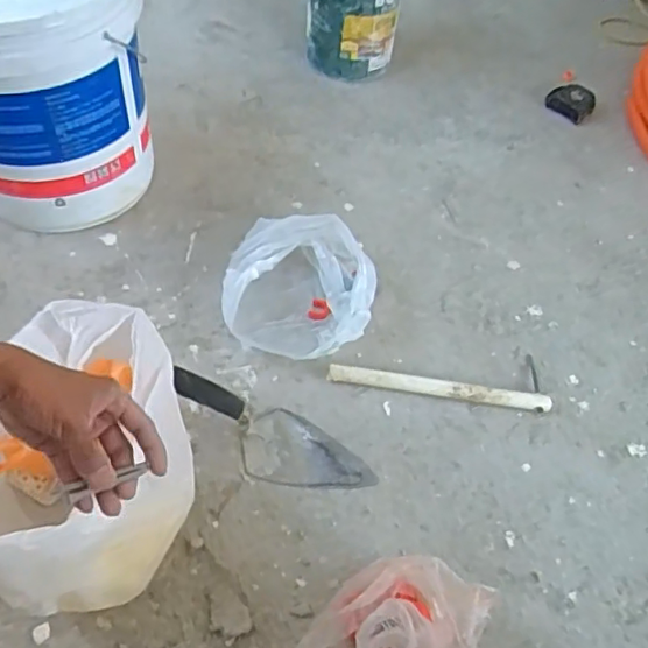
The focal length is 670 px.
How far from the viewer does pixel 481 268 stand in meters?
0.993

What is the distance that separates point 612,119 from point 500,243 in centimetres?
41.6

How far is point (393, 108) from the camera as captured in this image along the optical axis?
1220mm

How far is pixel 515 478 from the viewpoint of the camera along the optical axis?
2.565ft

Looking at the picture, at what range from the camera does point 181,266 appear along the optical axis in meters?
0.959

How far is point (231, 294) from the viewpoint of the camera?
876 mm

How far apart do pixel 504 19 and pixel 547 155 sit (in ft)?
1.594

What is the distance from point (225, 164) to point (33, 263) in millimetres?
340

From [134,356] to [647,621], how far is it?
1.923 ft

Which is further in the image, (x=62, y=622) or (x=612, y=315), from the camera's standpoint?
(x=612, y=315)

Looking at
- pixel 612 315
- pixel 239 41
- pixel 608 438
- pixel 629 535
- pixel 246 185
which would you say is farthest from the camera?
pixel 239 41

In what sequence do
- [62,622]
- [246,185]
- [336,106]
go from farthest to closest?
[336,106] → [246,185] → [62,622]

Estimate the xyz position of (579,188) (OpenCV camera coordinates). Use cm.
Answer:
(42.5, -22.5, 111.5)

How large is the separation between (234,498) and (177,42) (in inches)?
37.97

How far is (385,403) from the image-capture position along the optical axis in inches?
32.88

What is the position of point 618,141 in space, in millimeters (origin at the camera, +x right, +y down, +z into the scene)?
(521, -323, 1190)

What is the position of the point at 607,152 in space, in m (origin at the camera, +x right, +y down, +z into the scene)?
(0.494, -0.299, 1.170)

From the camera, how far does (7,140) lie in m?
0.846

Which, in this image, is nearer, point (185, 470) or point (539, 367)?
point (185, 470)

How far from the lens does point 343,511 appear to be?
74.7 cm

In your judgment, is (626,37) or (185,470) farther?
(626,37)

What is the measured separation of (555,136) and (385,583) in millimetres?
883

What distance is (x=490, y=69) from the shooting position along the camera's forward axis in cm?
134.6
